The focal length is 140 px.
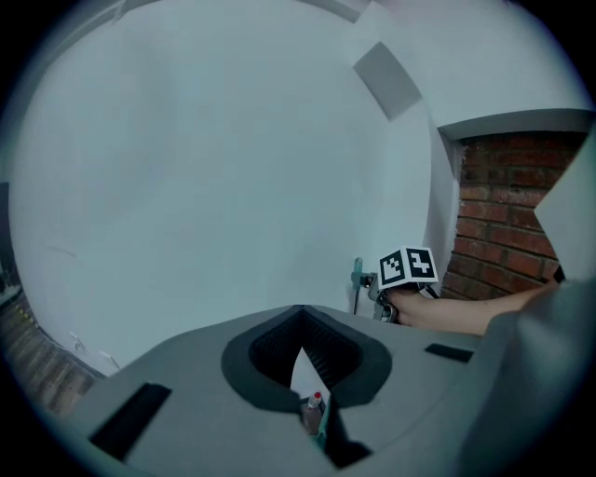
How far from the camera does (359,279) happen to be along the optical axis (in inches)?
12.38

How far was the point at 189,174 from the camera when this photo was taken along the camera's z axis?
0.242 meters

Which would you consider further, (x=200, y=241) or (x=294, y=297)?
(x=294, y=297)

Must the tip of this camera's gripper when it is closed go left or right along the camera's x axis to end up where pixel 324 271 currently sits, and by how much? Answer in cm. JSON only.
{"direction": "right", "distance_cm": 6.4}

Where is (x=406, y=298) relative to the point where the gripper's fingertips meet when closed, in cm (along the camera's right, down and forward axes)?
(18.2, 5.5, 9.0)

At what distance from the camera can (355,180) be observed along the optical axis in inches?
14.04

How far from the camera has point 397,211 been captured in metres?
0.353

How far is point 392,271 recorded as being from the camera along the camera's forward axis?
210mm

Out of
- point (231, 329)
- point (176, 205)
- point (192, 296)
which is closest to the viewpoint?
point (231, 329)

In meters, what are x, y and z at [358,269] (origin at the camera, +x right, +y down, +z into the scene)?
(0.179, 0.098, 0.400)

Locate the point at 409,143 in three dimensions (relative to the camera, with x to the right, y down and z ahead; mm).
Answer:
(320, -271, 299)

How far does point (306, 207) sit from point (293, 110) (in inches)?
9.74

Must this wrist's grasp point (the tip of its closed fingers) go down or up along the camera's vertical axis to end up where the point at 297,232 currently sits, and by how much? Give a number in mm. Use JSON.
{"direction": "up", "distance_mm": 65}

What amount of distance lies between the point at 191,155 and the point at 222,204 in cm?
13.3

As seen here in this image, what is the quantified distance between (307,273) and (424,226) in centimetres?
32.1

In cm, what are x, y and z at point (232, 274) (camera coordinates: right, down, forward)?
(-15.9, 8.9, 31.2)

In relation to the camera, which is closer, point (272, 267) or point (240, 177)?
point (240, 177)

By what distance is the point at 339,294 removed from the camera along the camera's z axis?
412 mm

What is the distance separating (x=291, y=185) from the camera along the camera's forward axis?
0.313 metres

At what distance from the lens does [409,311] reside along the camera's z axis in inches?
7.61

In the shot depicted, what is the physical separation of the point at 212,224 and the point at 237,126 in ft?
0.740

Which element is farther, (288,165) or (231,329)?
(288,165)

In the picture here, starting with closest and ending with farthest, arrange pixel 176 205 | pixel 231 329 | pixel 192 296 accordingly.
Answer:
pixel 231 329
pixel 176 205
pixel 192 296

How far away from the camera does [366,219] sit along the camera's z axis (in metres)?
0.390

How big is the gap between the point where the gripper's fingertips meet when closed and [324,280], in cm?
29.4

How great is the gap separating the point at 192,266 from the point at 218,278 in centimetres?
6.8

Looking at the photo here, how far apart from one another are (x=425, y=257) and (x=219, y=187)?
1.367 feet
